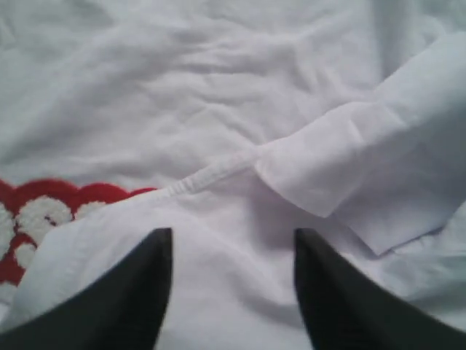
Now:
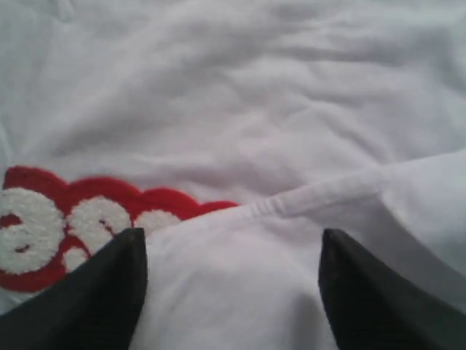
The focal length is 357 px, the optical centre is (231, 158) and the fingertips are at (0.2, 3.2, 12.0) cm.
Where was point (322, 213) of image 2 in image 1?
[219, 186]
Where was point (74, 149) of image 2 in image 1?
[19, 156]
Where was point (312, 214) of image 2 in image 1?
[212, 188]
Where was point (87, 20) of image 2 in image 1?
[27, 46]
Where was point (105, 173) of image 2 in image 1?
[46, 175]
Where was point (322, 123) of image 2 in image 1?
[216, 119]
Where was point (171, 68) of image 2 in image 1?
[98, 83]
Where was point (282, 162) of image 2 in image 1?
[188, 151]
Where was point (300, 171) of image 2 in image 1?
[202, 157]
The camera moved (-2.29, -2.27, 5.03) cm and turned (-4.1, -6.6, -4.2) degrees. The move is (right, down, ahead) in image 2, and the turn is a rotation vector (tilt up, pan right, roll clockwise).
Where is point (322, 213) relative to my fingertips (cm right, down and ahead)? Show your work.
Match in image 1: (219, 186)
Lens distortion: small
Without the rotation = (219, 186) rotated by (4.1, 6.6, 4.2) degrees = (259, 161)
Shift in x = 259 − 322 = -63 px
Pixels from centre = 259 − 231 = 28 px
Depth = (focal length × move right − pixels from centre × move ahead) ÷ shift = (357 × (-2.29) − 28 × 5.03) ÷ (-63) = (-817.53 − 140.84) ÷ (-63) = -958.37 ÷ (-63) = 15.2 cm
Right of the camera = (x − centre x) × depth ÷ focal length = (322 − 231) × 15.2 ÷ 357 = 3.9 cm
Down from the camera = (y − centre y) × depth ÷ focal length = (213 − 158) × 15.2 ÷ 357 = 2.3 cm
Offset = (right, down, depth) − fingertips = (3.9, 2.3, 15.2) − (0.2, 3.2, 12.0) = (3.7, -0.9, 3.2) cm
Would the fingertips close on that exact spot? no
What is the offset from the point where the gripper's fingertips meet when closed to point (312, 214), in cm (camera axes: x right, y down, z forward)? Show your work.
Match in image 1: (212, 188)
Lens distortion: small
Without the rotation = (212, 188) rotated by (4.1, 6.6, 4.2) degrees = (252, 162)
Shift in x = 252 − 312 = -60 px
Pixels from centre = 252 − 231 = 21 px
Depth = (focal length × move right − pixels from centre × move ahead) ÷ shift = (357 × (-2.29) − 21 × 5.03) ÷ (-60) = (-817.53 − 105.63) ÷ (-60) = -923.16 ÷ (-60) = 15.4 cm
Right of the camera = (x − centre x) × depth ÷ focal length = (312 − 231) × 15.4 ÷ 357 = 3.5 cm
Down from the camera = (y − centre y) × depth ÷ focal length = (214 − 158) × 15.4 ÷ 357 = 2.4 cm
Offset = (right, down, depth) − fingertips = (3.5, 2.4, 15.4) − (0.2, 3.2, 12.0) = (3.3, -0.8, 3.4) cm
Would the fingertips close on that exact spot? no
